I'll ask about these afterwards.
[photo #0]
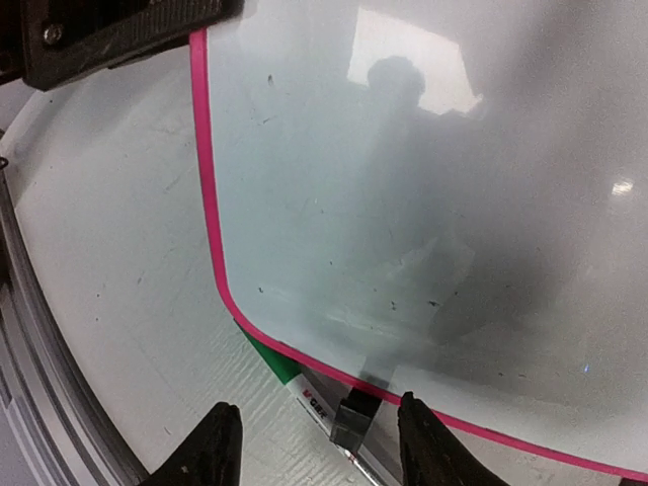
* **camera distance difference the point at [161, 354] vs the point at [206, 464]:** 11.5 centimetres
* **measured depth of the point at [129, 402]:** 17.8 centimetres
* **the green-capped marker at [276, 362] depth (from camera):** 15.8 centimetres
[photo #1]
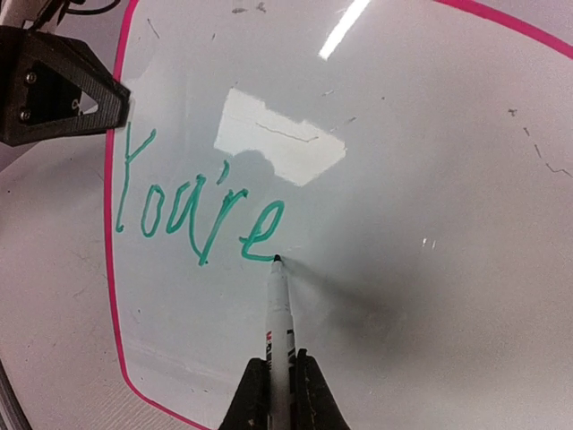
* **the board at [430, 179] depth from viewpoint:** 11.0 centimetres
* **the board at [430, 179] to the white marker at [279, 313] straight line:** 7.7 centimetres
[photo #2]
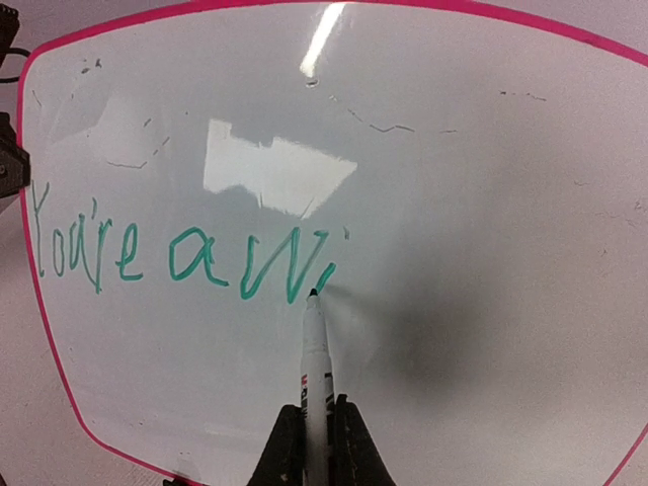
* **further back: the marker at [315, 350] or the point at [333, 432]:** The marker at [315, 350]
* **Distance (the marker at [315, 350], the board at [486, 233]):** 7.8 centimetres
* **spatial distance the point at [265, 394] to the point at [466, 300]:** 10.8 centimetres
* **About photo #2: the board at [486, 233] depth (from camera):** 12.4 centimetres
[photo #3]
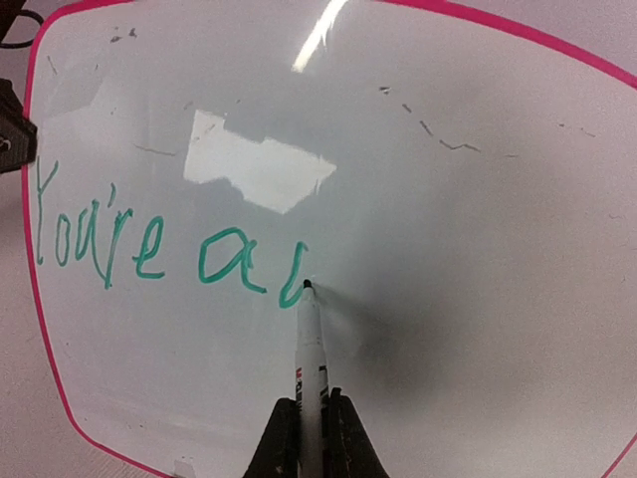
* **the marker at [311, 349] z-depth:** 11.0 centimetres
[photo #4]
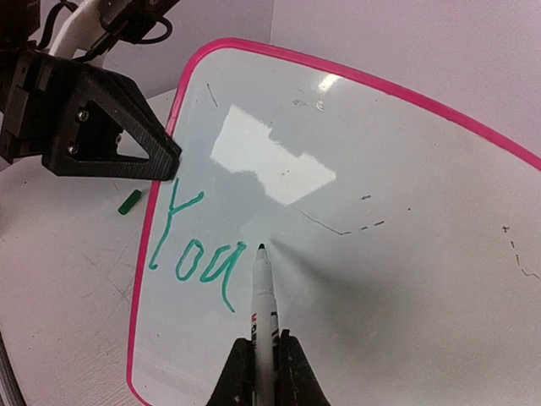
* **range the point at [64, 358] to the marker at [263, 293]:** 29.7 centimetres
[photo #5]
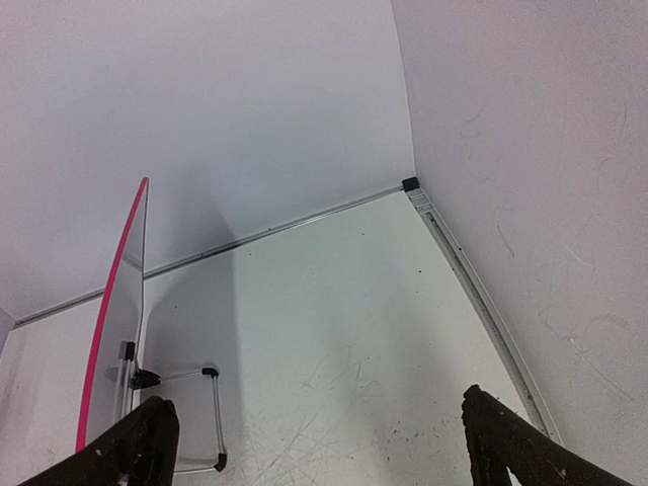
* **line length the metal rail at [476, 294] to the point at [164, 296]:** 53.9 centimetres
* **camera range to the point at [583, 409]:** 25.1 centimetres
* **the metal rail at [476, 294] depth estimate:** 45.1 centimetres
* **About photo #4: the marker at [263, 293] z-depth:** 11.1 centimetres
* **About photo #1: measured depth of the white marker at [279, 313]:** 11.0 centimetres
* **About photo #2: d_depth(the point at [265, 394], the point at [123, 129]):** 2.8 centimetres
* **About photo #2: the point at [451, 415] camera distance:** 15.0 centimetres
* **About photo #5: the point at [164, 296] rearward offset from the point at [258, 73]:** 13.4 centimetres
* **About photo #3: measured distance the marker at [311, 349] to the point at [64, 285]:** 14.8 centimetres
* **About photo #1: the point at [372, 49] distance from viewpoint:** 10.1 centimetres
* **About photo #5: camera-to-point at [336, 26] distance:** 44.7 centimetres
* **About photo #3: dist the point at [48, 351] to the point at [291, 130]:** 21.6 centimetres
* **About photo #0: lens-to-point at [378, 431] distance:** 14.5 centimetres
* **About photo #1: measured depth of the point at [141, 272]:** 16.6 centimetres
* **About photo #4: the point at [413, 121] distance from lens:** 11.3 centimetres
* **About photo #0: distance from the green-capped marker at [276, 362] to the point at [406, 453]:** 8.5 centimetres
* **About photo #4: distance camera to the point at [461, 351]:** 12.3 centimetres
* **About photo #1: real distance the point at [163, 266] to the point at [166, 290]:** 1.6 centimetres
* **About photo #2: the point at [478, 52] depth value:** 10.5 centimetres
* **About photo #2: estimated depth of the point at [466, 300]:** 13.3 centimetres
